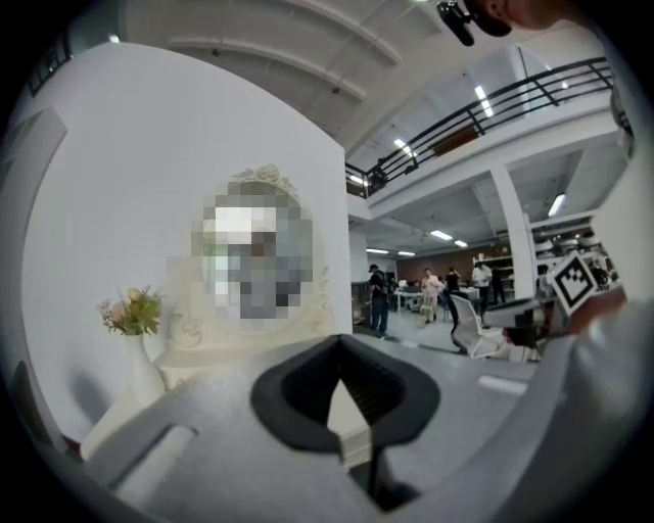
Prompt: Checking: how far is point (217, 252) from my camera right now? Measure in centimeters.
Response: 50.8

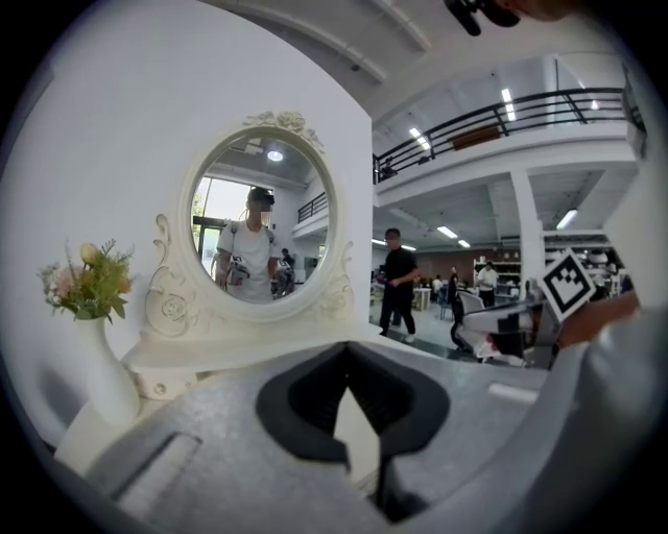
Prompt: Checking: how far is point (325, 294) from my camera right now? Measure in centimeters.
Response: 54.6

